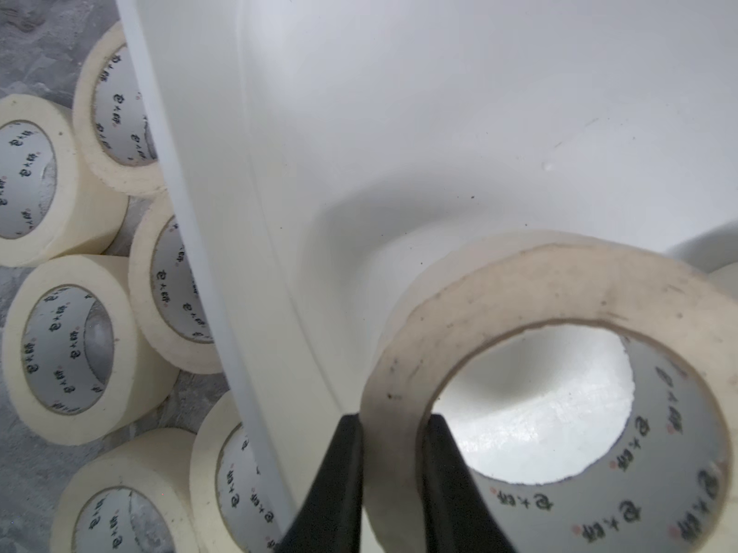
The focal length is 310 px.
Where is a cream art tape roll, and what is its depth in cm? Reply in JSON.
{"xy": [87, 377], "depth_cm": 23.9}
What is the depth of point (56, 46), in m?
0.27
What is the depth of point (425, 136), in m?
0.20
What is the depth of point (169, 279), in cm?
20.6
